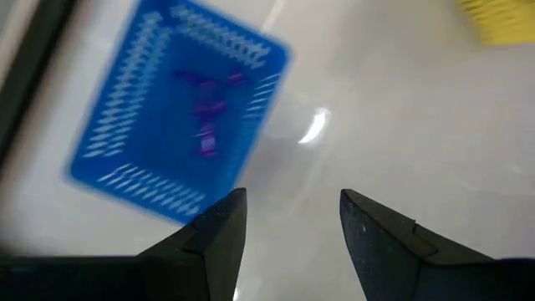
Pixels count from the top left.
the yellow basket seen at x=502, y=17 sideways distance from gripper: right: 7.7 in
forward gripper travel left to the blue basket seen at x=182, y=104: 5.7 in
the blue basket seen at x=182, y=104 lateral side vs the fingertips: left
